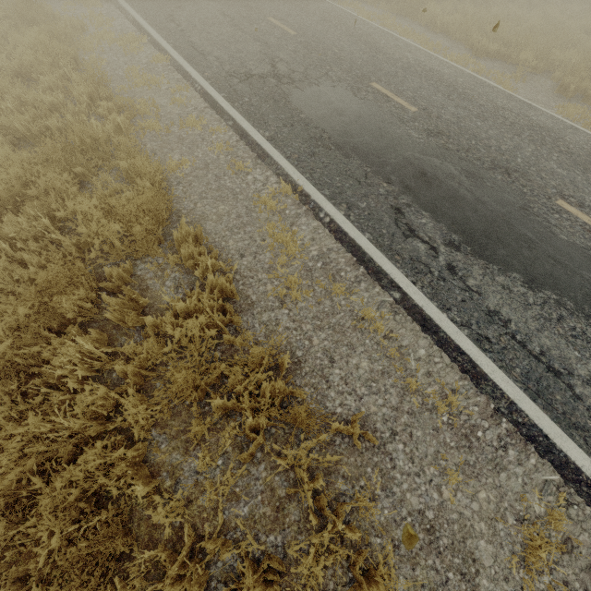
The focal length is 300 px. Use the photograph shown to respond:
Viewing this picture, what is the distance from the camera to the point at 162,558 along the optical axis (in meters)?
2.39

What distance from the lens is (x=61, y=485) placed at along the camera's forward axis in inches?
95.1

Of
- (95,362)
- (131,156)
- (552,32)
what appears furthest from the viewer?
(552,32)

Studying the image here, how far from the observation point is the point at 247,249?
4.43 metres

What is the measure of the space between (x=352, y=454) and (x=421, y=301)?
2.12 meters

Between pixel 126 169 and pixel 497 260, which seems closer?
pixel 497 260

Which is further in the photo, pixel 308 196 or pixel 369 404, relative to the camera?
pixel 308 196

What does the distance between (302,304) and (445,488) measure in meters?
2.50

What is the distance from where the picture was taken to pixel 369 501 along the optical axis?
282 centimetres

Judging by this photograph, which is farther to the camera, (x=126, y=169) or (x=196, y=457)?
(x=126, y=169)

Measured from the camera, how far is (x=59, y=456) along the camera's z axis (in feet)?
9.00

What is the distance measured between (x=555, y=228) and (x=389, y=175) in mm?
2808

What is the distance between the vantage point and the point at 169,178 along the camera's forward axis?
17.0ft

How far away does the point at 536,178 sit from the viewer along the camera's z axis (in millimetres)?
5566

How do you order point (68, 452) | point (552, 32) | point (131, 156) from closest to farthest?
point (68, 452), point (131, 156), point (552, 32)

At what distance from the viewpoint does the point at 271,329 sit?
3736 millimetres

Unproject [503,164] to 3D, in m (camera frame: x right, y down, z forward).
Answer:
(4.04, -2.54, 5.73)

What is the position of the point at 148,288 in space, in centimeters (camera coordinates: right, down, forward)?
(-196, -9, 393)

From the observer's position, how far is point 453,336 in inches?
146

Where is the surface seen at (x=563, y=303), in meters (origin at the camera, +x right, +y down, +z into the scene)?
(3.65, 0.11, 4.02)

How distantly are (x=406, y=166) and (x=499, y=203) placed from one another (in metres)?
1.70

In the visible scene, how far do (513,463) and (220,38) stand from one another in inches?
442

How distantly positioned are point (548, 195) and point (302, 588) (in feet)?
22.3
